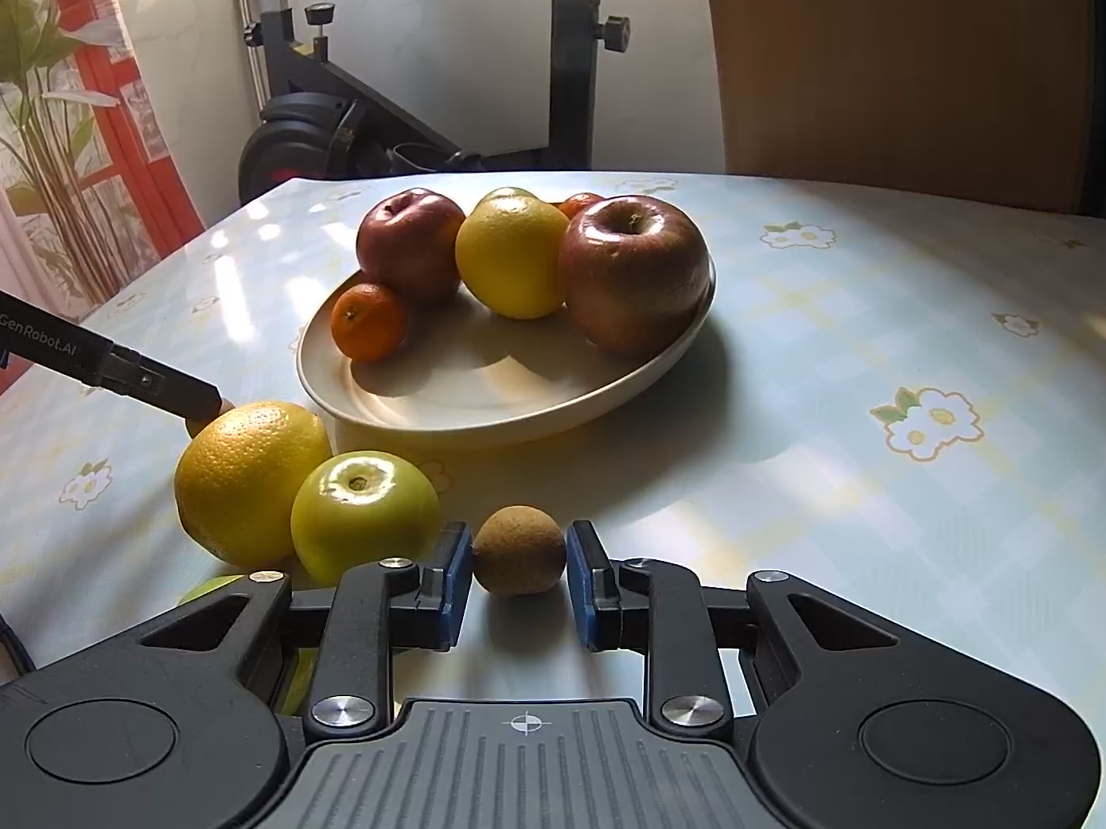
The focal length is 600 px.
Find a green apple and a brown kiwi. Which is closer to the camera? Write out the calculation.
Green apple: at (363, 515), depth ≈ 16.3 cm
Brown kiwi: at (518, 549), depth ≈ 13.9 cm
Depths: 13.9 < 16.3
Closer to the camera: brown kiwi
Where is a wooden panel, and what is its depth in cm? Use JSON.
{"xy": [889, 17], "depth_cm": 30.2}
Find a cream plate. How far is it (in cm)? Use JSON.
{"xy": [484, 398], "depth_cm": 25.0}
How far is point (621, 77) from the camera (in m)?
0.990
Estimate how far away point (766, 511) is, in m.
0.180
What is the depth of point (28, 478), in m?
0.294
